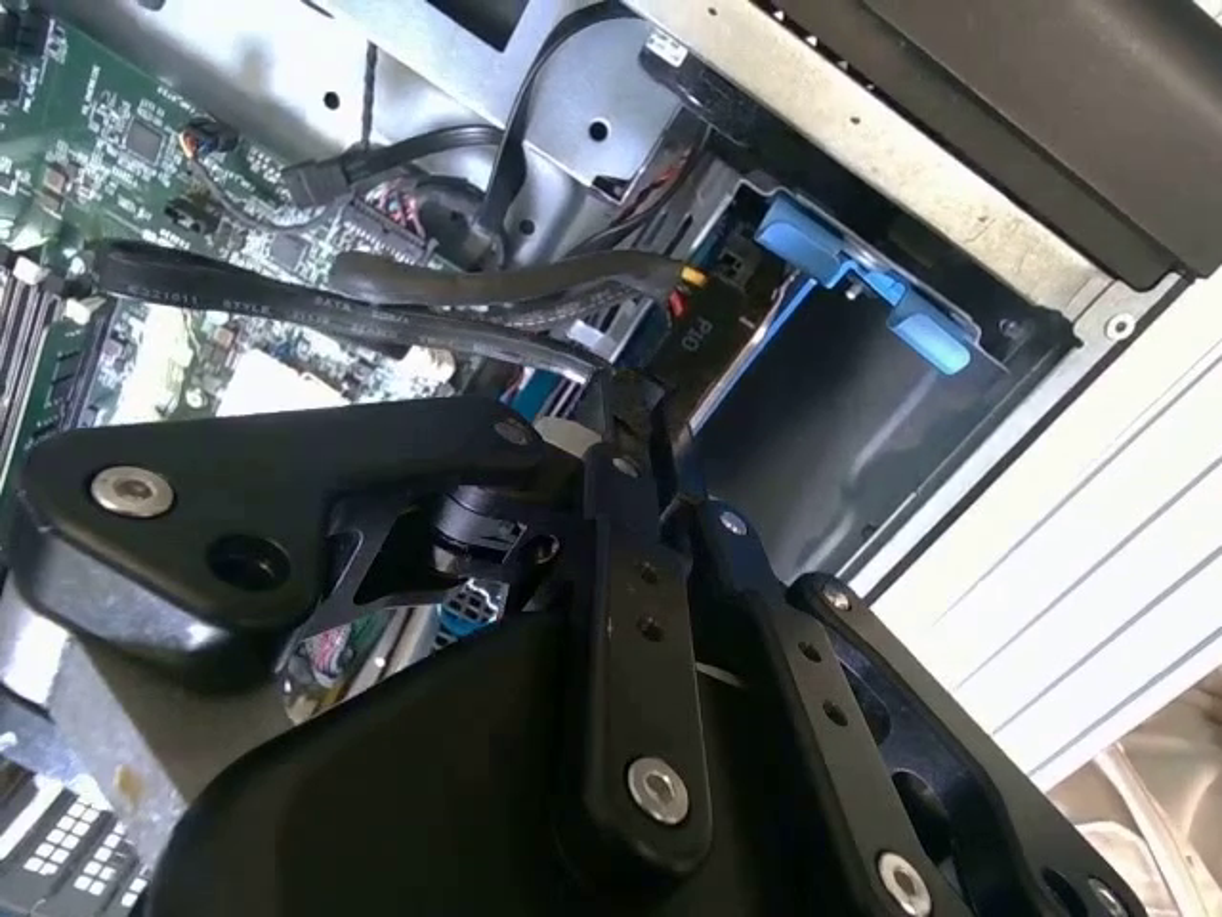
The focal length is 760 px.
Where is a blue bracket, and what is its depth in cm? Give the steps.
Position in the image: (791, 234)
Opposite edges: (765, 214), (968, 358)
Size in pixels = sqrt((968 - 765)^2 + (358 - 214)^2) = 249 px
Physical size ≈ 4.7 cm
Distance = focal length * physical size / size in pixels = 760 * 4.7 / 249 = 14.3 cm
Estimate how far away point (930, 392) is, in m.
0.18
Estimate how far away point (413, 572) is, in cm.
10.0
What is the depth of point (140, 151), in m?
0.27
